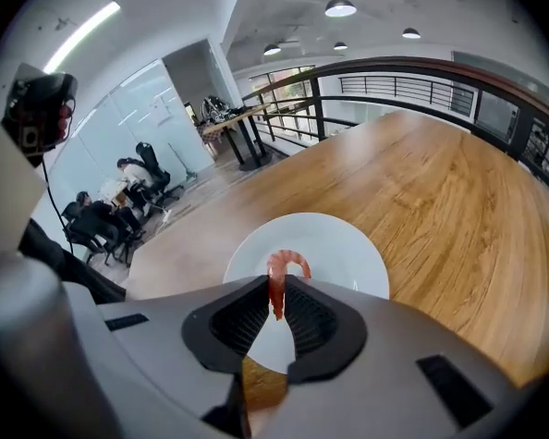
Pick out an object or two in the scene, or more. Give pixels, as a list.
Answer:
- wooden tabletop (444, 181)

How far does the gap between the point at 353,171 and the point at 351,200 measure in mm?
77

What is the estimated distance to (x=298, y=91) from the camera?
513.9 cm

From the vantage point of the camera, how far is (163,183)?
184.9 cm

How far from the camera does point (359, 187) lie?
7.99 inches

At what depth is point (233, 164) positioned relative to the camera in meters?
2.330

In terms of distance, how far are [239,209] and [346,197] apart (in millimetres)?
184

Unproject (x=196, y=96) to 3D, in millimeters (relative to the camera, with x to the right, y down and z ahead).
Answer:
(-2710, -4222, 3472)

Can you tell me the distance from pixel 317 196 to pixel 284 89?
7.485 metres

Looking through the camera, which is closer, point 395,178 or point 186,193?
point 395,178

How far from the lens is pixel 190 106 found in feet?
11.757

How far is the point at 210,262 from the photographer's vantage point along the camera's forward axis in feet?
0.650

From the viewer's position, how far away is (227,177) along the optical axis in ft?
6.665

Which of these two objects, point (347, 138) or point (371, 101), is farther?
point (371, 101)

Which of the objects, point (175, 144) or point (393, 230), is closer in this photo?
point (393, 230)

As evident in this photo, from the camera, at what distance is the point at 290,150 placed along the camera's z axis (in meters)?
1.888

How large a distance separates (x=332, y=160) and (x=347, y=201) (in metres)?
0.126

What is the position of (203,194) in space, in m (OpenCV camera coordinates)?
(-1.034, -0.360, 1.899)
